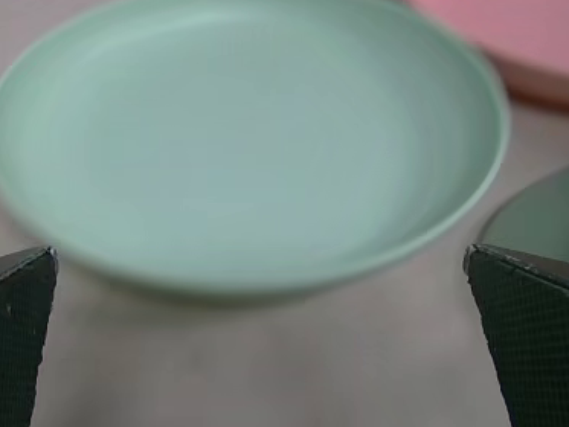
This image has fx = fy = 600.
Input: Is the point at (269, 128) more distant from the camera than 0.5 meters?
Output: No
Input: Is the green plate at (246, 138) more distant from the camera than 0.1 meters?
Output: Yes
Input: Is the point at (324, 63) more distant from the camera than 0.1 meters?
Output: Yes
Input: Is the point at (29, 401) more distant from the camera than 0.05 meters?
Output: Yes
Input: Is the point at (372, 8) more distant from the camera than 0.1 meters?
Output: Yes
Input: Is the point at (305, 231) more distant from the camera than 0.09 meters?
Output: Yes
